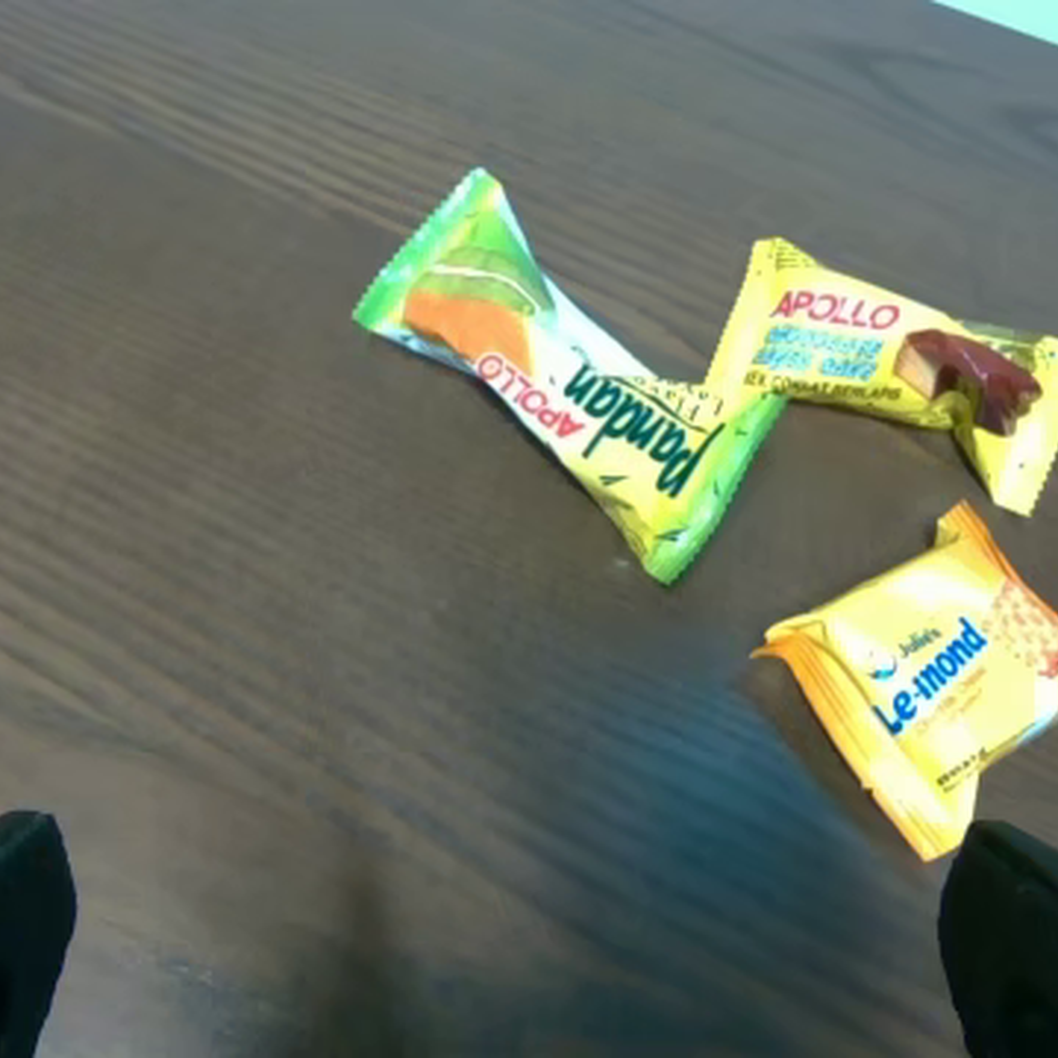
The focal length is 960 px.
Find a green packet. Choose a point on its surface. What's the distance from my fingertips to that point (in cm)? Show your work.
Where the fingertips would meet: at (493, 869), depth ≈ 9.5 cm
Green packet: at (653, 439), depth ≈ 24.0 cm
Ahead = object depth - fingertip depth = 24.0 - 9.5 = 14.5 cm
Right of the fingertips ≈ 3.9 cm
Down from the fingertips ≈ -5.7 cm
Distance = √(ahead² + right² + down²) = √(14.5² + 3.9² + (-5.7)²) = 16.1 cm
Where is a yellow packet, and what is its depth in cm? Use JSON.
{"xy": [941, 662], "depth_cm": 21.9}
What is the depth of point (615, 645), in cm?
23.8
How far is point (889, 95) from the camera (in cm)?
43.6
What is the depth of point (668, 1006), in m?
0.190
